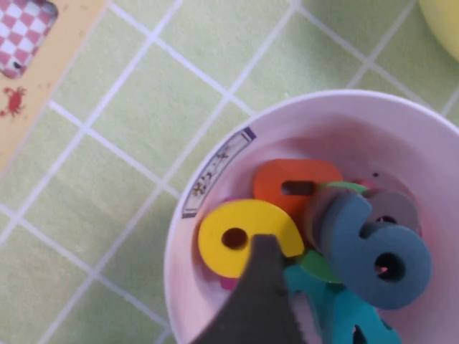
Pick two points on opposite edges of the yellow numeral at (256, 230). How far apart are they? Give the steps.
Actual size ~ 3.7 cm
Endpoints: (200, 251), (291, 218)
Size in the image = sqrt((291 - 200)**2 + (251 - 218)**2) = 97 px
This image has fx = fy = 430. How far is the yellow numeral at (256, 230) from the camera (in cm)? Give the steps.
Distance = focal length * actual size / size in the image = 430 * 3.7 / 97 = 16.4 cm
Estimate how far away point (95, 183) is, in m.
0.192
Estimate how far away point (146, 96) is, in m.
0.193
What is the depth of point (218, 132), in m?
0.195
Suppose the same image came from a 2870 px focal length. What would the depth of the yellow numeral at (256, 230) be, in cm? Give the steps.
Distance = focal length * actual size / size in the image = 2870 * 3.7 / 97 = 109.5 cm
